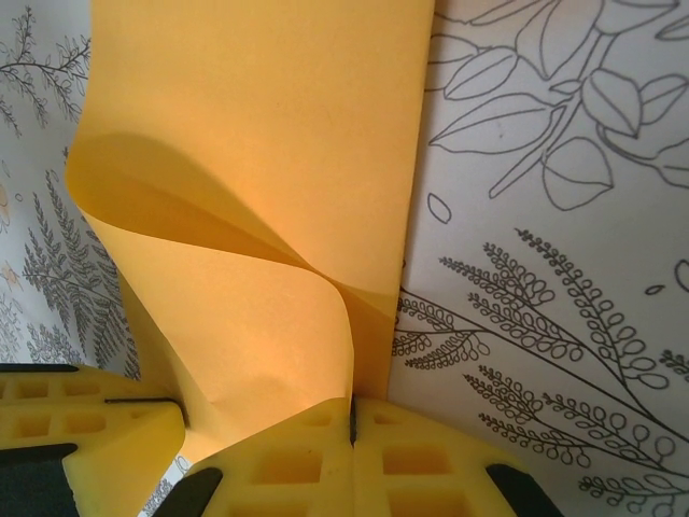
Q1. please estimate depth for the spot at (350, 418)
Measure in centimetres.
A1. 8.1

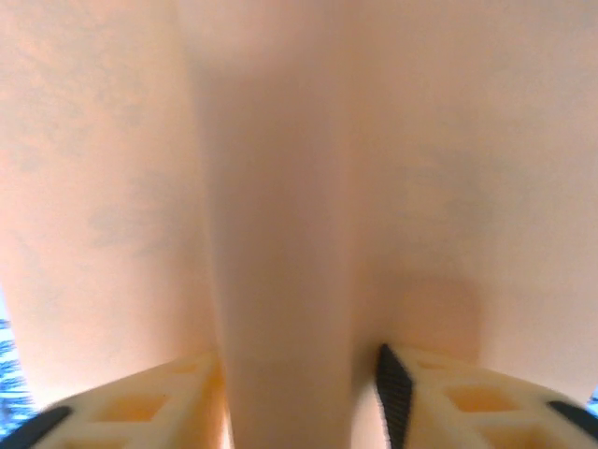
Q2. please estimate depth for the spot at (528, 307)
Measure in centimetres.
A2. 8.7

